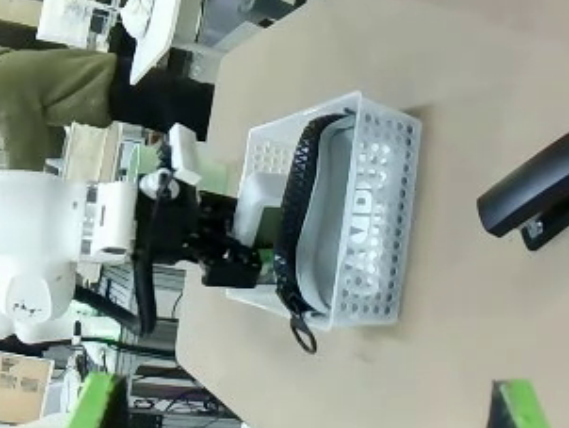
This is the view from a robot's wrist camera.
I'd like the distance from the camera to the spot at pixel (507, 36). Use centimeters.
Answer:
The depth is 56.8 centimeters.
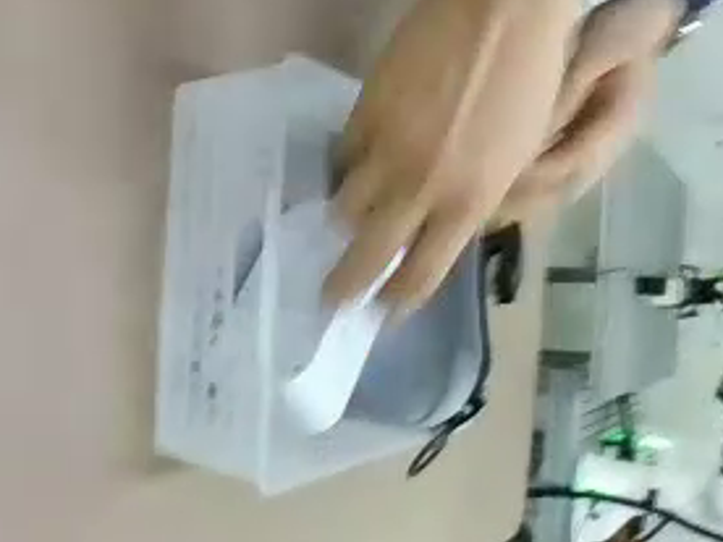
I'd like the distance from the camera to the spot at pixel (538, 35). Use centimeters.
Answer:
The depth is 40.9 centimeters.
